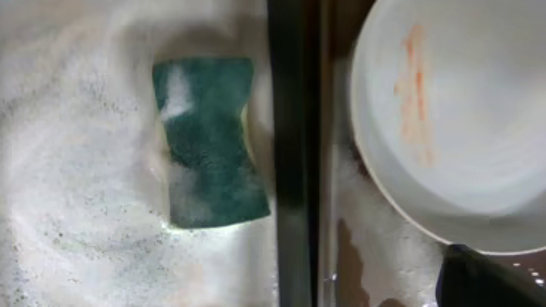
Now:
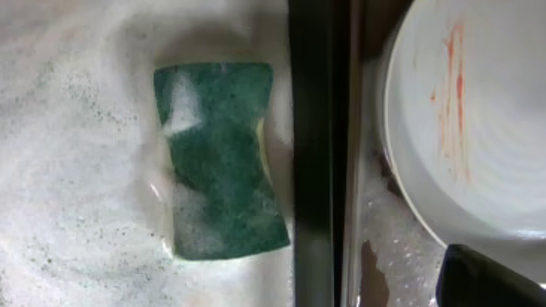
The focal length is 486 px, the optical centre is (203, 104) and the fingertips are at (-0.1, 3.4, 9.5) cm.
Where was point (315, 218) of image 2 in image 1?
[293, 194]
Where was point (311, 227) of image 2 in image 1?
[291, 204]
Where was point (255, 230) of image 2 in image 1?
[240, 201]
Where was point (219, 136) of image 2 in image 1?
[208, 120]
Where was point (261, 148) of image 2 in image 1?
[245, 131]
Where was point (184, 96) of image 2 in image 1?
[177, 84]
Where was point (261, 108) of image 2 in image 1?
[244, 96]
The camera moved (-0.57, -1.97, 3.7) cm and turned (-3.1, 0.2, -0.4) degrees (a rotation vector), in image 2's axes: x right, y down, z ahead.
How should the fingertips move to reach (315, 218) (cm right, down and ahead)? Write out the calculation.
Match in image 1: (293, 194)
Lens distortion: small
With the camera's turn undone = (293, 194) rotated by (3.1, -0.2, 0.4) degrees = (290, 168)
Parallax in y = 168 - 218 = -50 px
Pixels from centre = 168 - 104 = 64 px
Depth = (focal length * move down - pixels from centre * move ahead) / parallax = (486 * (-1.97) - 64 * 3.7) / (-50) = (-957.42 - 236.8) / (-50) = -1194.22 / (-50) = 23.9 cm
Right of the camera = (x - centre x) * depth / focal length = (315 - 203) * 23.9 / 486 = 5.5 cm
Down from the camera = (y - centre y) * depth / focal length = (218 - 104) * 23.9 / 486 = 5.6 cm
Offset = (right, down, depth) - fingertips = (5.5, 5.6, 23.9) - (-0.1, 3.4, 9.5) = (5.6, 2.2, 14.4) cm
Between the fingers? no
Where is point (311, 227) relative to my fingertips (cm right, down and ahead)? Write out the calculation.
Match in image 1: (291, 204)
Lens distortion: small
With the camera's turn undone = (291, 204) rotated by (3.1, -0.2, 0.4) degrees = (288, 177)
Parallax in y = 177 - 227 = -50 px
Pixels from centre = 177 - 104 = 73 px
Depth = (focal length * move down - pixels from centre * move ahead) / parallax = (486 * (-1.97) - 73 * 3.7) / (-50) = (-957.42 - 270.1) / (-50) = -1227.52 / (-50) = 24.6 cm
Right of the camera = (x - centre x) * depth / focal length = (311 - 203) * 24.6 / 486 = 5.5 cm
Down from the camera = (y - centre y) * depth / focal length = (227 - 104) * 24.6 / 486 = 6.2 cm
Offset = (right, down, depth) - fingertips = (5.5, 6.2, 24.6) - (-0.1, 3.4, 9.5) = (5.6, 2.8, 15.1) cm
Between the fingers? no
